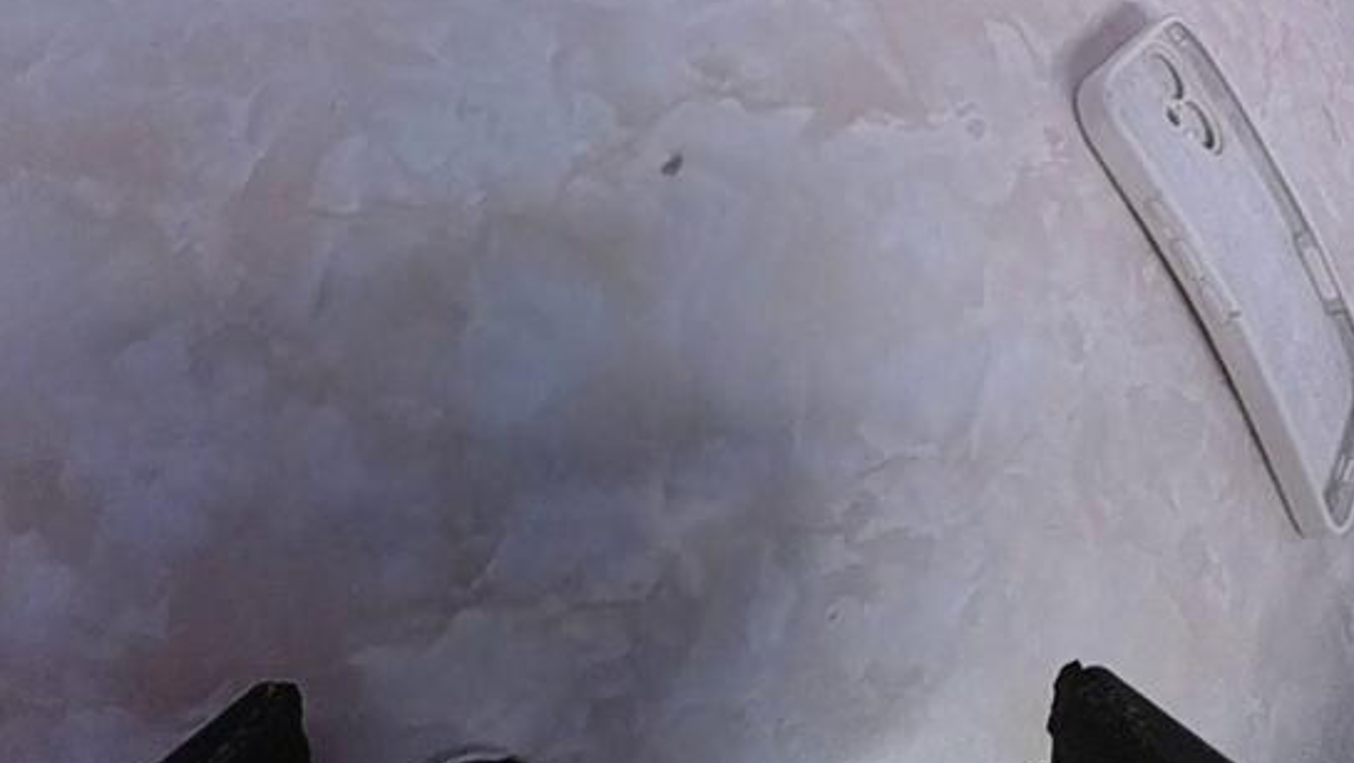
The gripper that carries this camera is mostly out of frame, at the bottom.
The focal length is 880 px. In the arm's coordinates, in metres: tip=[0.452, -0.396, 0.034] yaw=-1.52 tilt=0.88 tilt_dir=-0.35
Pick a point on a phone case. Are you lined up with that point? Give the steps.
Phone case: at (1238, 289)
Where the gripper would land, going straight down: (608, 714)
Offset right in the picture ≈ 0.180 m
Offset up in the picture ≈ 0.085 m
Picture right, in the arm's axes = (cos(yaw), sin(yaw)) = (cos(-1.52), sin(-1.52)) = (0.051, -0.999)
Picture up, in the arm's axes = (-sin(yaw), cos(yaw)) = (0.999, 0.051)
Move = offset right × picture right + offset up × picture up = 0.180 × (0.051, -0.999) + 0.085 × (0.999, 0.051) = (0.094, -0.175) m
Goal = tip + move = (0.452, -0.396) + (0.094, -0.175) = (0.546, -0.571) m
Distance to move = √(0.094² + (-0.175)²) = 0.199 m
Lined up (within 0.02 m)? 0.199 ≥ 0.02, so no
